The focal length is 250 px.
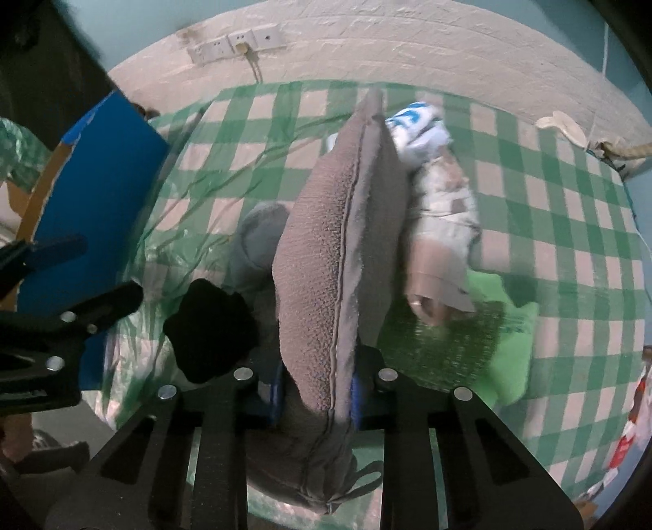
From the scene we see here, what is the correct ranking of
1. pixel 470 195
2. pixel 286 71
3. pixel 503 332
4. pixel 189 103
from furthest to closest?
pixel 189 103 → pixel 286 71 → pixel 470 195 → pixel 503 332

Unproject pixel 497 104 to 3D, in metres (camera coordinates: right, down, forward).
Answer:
(0.528, -0.461, 0.472)

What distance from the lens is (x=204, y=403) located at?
0.066 meters

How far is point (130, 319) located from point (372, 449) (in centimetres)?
22.3

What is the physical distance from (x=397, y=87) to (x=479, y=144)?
0.101 metres

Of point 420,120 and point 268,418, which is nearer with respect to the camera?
point 268,418

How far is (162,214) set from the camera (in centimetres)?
20.5

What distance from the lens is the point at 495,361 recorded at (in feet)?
0.389

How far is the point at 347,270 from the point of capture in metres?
0.093

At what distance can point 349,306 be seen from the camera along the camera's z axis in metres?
0.092

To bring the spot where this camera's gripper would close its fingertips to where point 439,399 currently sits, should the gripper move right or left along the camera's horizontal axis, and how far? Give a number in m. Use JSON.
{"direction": "right", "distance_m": 0.039}

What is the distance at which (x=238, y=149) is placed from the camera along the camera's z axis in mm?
223

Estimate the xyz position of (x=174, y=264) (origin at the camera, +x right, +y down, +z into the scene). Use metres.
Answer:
(-0.123, 0.000, 0.195)

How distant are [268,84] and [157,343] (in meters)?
0.293

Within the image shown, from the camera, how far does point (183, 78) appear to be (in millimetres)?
638

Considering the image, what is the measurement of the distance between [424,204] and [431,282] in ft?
0.167

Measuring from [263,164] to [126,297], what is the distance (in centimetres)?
16.6

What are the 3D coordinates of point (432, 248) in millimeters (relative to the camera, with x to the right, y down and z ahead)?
(68, -9, 136)

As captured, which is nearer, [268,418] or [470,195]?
[268,418]

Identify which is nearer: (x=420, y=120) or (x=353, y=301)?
(x=353, y=301)

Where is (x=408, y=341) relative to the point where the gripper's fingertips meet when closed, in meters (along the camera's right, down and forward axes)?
(0.058, 0.012, 0.018)

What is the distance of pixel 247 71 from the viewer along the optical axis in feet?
2.021

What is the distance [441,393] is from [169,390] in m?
0.090

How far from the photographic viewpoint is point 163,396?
0.062 m

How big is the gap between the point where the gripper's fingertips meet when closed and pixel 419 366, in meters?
0.071

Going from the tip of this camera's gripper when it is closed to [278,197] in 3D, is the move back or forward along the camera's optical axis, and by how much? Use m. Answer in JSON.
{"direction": "forward", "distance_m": 0.077}

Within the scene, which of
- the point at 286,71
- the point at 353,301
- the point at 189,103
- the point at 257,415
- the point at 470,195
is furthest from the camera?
the point at 189,103
